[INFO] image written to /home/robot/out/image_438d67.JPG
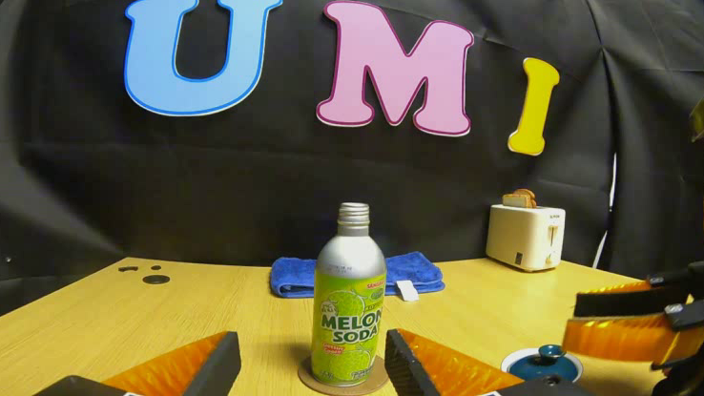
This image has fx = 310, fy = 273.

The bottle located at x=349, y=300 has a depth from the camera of 24 cm.
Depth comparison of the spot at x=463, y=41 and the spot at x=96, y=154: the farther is the spot at x=463, y=41.
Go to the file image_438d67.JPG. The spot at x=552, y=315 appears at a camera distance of 38 cm.
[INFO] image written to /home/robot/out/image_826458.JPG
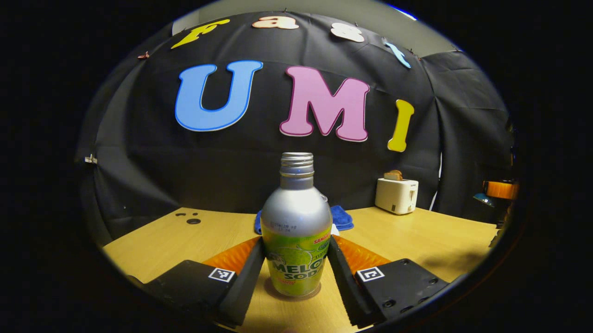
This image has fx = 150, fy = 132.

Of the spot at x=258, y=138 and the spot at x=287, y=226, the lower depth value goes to the spot at x=287, y=226.
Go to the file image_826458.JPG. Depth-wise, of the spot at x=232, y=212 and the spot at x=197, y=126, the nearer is the spot at x=197, y=126.
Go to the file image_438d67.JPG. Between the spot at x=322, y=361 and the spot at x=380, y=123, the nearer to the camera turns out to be the spot at x=322, y=361.
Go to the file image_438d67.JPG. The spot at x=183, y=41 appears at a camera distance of 46 cm.
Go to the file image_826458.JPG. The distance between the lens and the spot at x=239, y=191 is 49 cm.
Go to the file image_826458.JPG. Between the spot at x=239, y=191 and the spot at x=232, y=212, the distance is 11 cm.
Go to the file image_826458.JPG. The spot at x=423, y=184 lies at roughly 62 cm from the camera.
